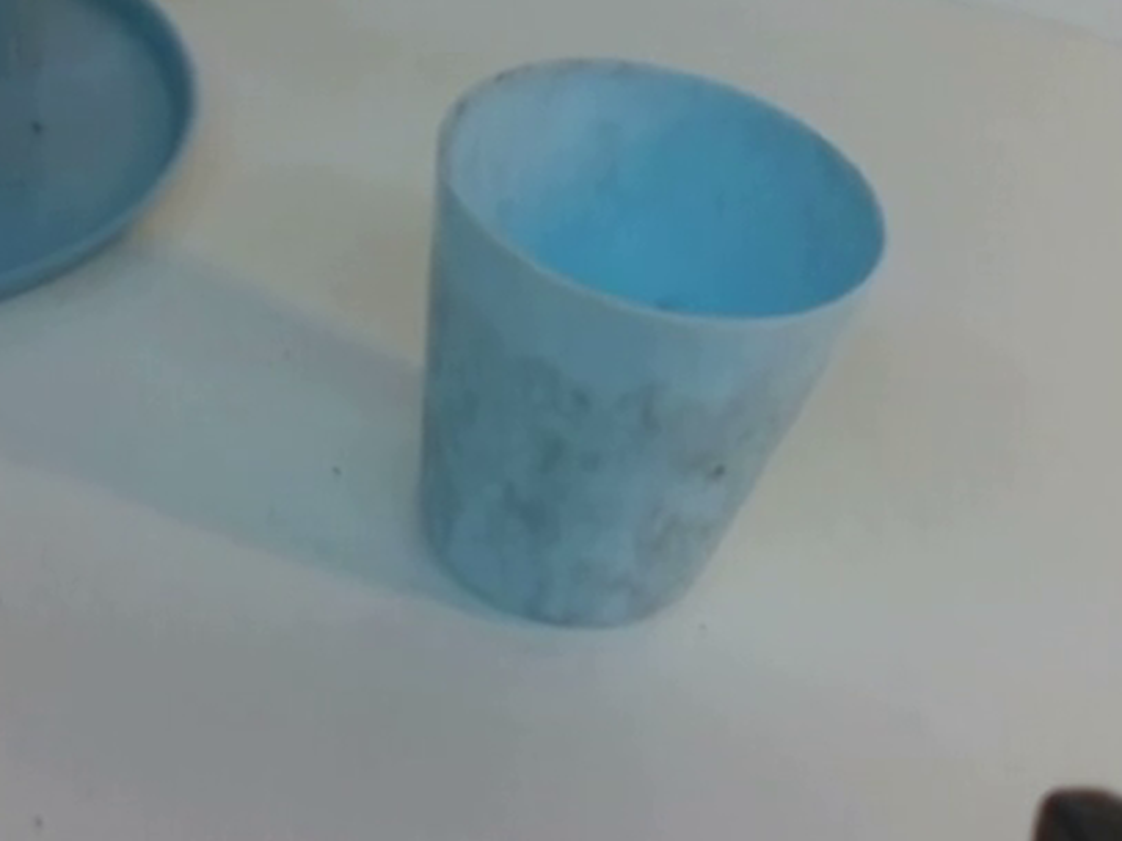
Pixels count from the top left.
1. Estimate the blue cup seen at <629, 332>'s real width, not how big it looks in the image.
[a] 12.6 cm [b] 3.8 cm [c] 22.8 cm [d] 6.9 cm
d
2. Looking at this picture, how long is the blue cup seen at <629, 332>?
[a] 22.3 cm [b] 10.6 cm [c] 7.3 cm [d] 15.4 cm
b
